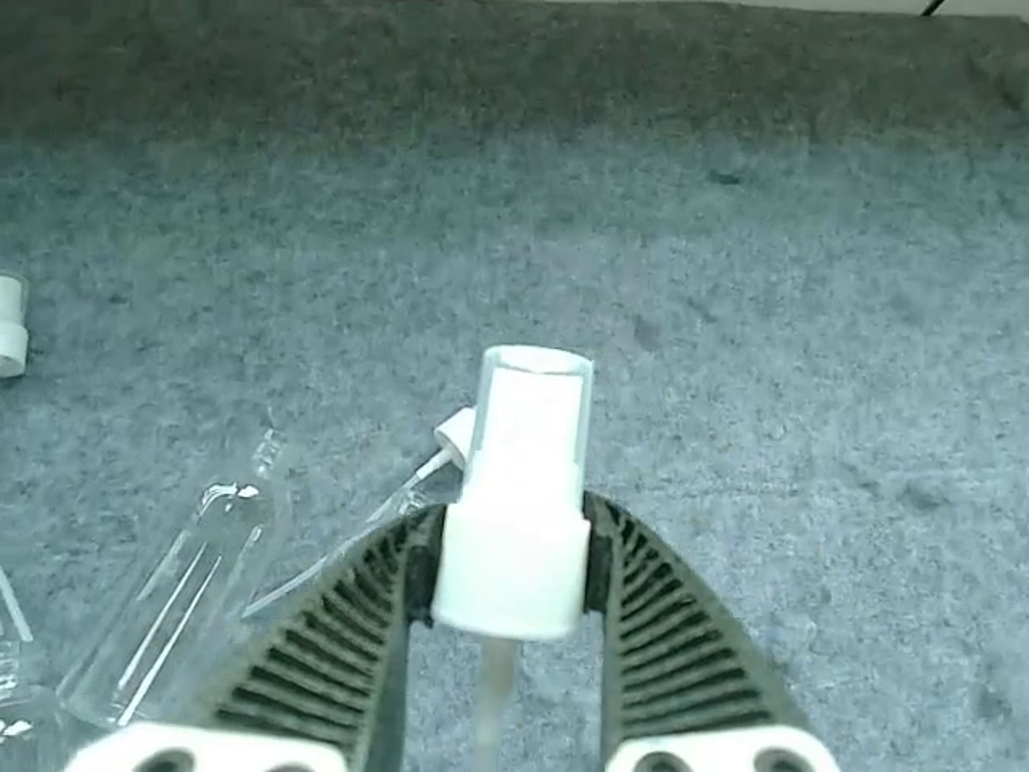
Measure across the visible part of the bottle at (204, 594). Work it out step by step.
Real size ≈ 4.6 cm
Edges: (146, 552), (240, 620)
Apparent size = √((240 − 146)² + (620 − 552)²) = 116 px
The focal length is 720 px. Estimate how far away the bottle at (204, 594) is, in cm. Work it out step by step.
Distance from the camera = focal length × real size / apparent size = 720 × 4.6 / 116 = 28.6 cm
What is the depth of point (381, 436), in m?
0.317
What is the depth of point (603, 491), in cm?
32.2
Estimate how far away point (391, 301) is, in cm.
34.4
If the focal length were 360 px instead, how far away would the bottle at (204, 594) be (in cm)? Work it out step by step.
Distance from the camera = focal length × real size / apparent size = 360 × 4.6 / 116 = 14.3 cm
